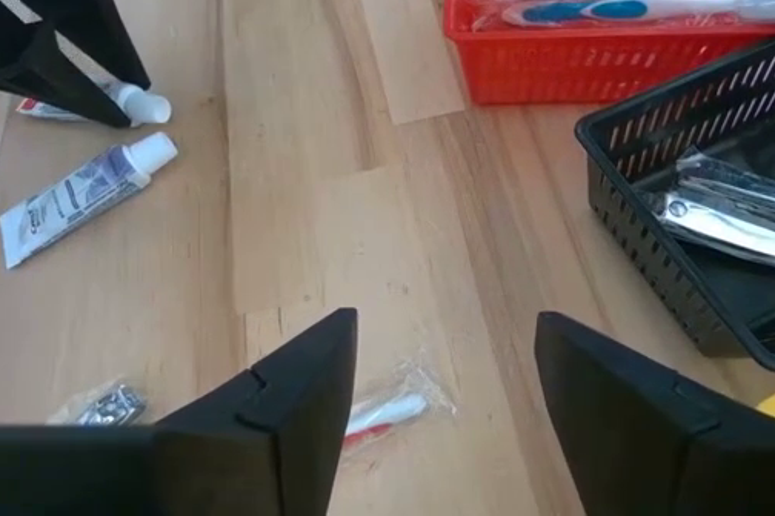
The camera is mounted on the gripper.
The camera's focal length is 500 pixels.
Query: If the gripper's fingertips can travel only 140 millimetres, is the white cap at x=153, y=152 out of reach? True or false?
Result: True
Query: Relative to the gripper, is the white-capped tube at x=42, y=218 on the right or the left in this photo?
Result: Left
